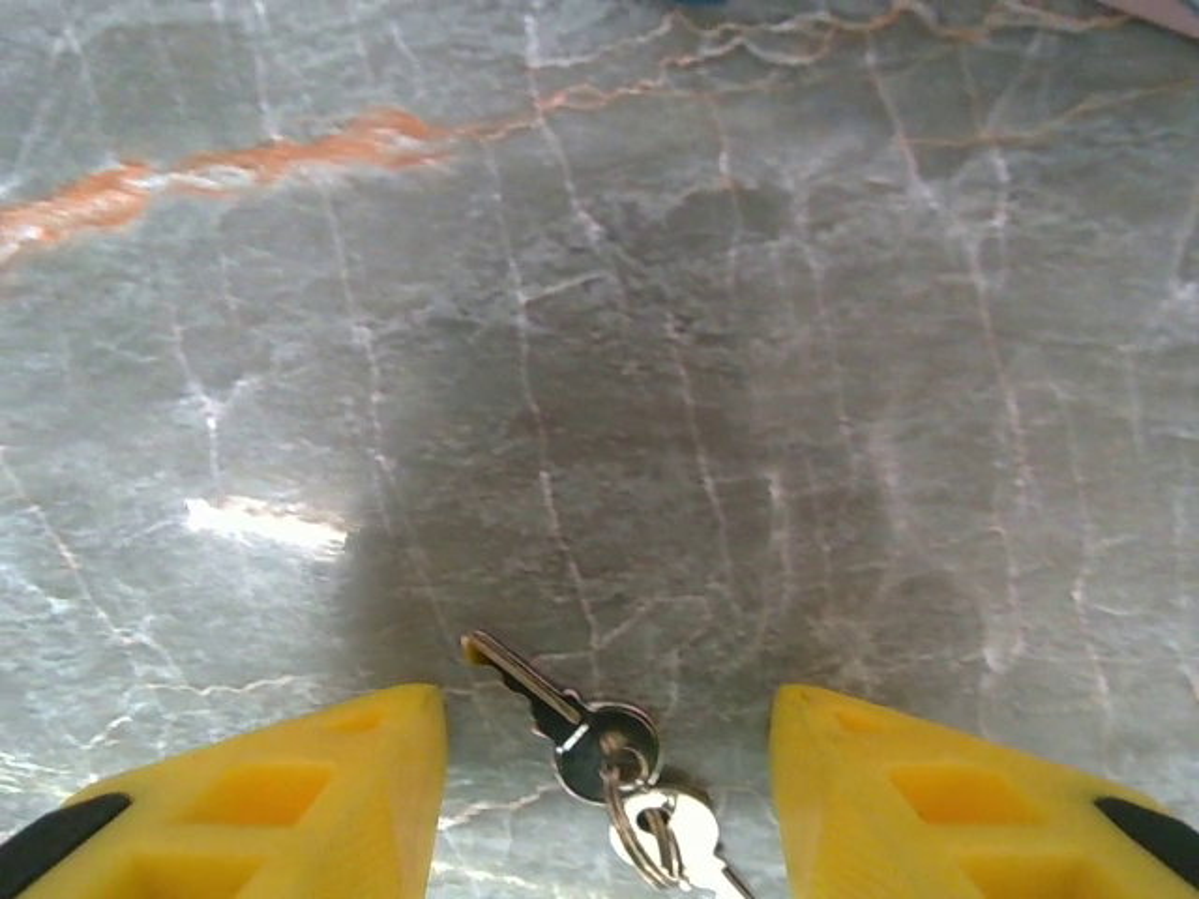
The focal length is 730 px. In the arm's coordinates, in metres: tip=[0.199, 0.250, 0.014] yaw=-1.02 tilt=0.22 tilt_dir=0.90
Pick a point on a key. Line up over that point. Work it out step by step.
Key: pixel (542, 690)
Going straight down, the gripper lands at: (610, 714)
Gap right in the picture: about -0.010 m
Gap up in the picture: about 0.004 m
Picture right, in the arm's axes = (cos(yaw), sin(yaw)) = (cos(-1.02), sin(-1.02)) = (0.523, -0.852)
Picture up, in the arm's axes = (-sin(yaw), cos(yaw)) = (0.852, 0.523)
Move = gap right * picture right + gap up * picture up = -0.010 * (0.523, -0.852) + 0.004 * (0.852, 0.523) = (-0.002, 0.011) m
Goal = tip + move = (0.199, 0.250) + (-0.002, 0.011) = (0.197, 0.261) m
Distance to move = sqrt((-0.002)^2 + 0.011^2) = 0.011 m
Lined up to begin with (within 0.02 m)? 0.011 < 0.02, so yes
